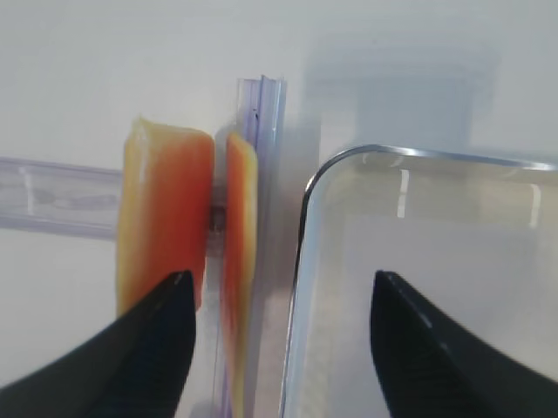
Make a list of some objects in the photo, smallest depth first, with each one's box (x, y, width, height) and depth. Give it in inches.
1. orange wedge: [117, 118, 97, 196], 5.0 in
2. clear plastic strip: [237, 77, 49, 341], 7.8 in
3. clear plastic container: [281, 145, 277, 273], 8.0 in
4. clear plastic strip: [0, 158, 226, 99], 8.4 in
5. clear plastic container: [0, 78, 284, 340], 8.5 in

